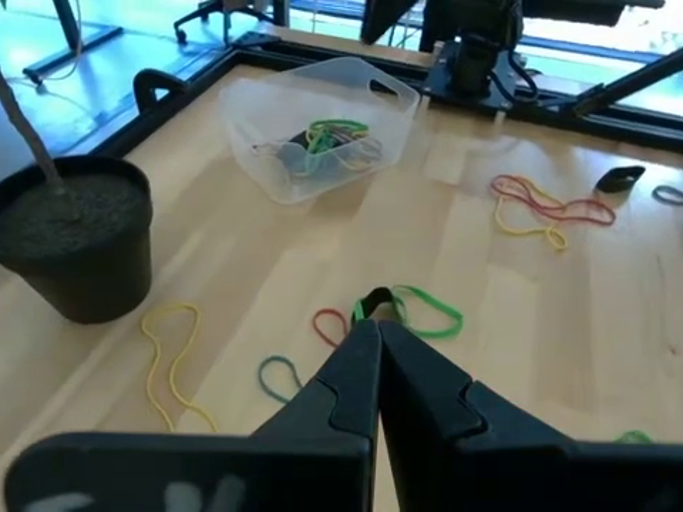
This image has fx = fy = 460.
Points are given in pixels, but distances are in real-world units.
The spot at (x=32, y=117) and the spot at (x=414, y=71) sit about 229.0 centimeters from each other.
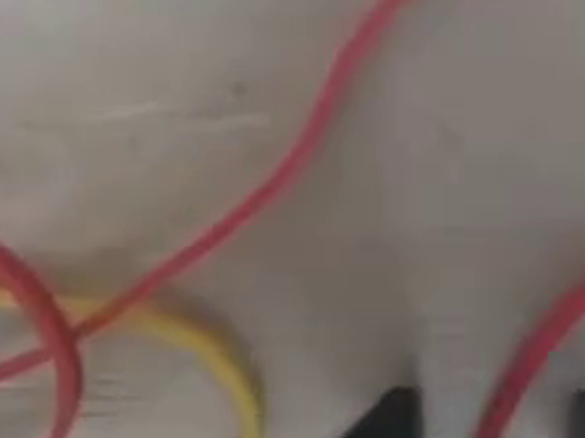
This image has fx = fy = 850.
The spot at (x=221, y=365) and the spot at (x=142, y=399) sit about 1.1 centimeters from each other.
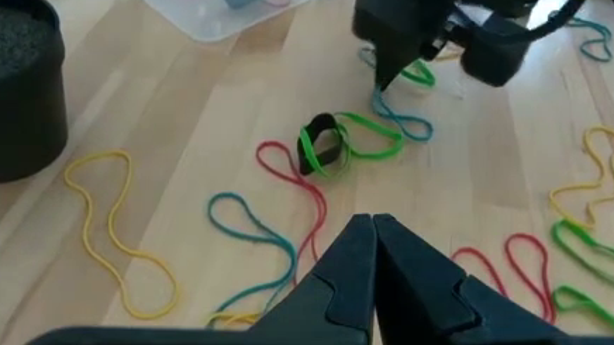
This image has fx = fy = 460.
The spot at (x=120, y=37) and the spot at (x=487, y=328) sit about 46.5 centimeters from each other.
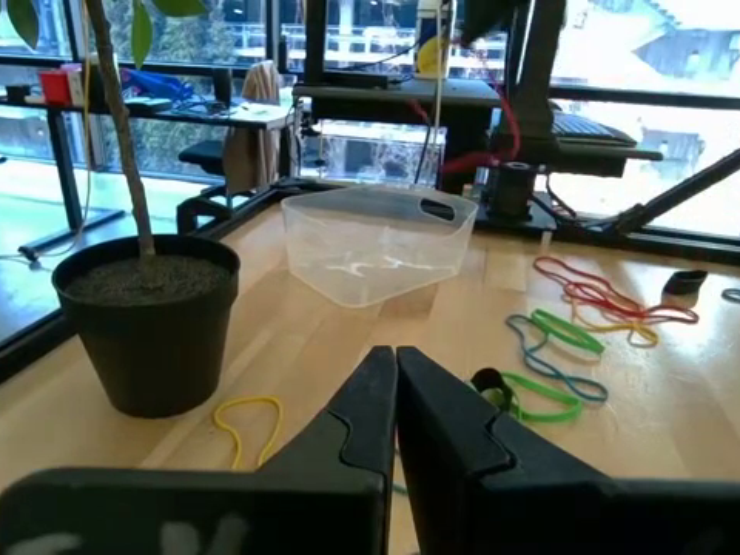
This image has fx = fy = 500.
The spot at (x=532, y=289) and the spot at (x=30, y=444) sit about 49.0 centimeters from each other.
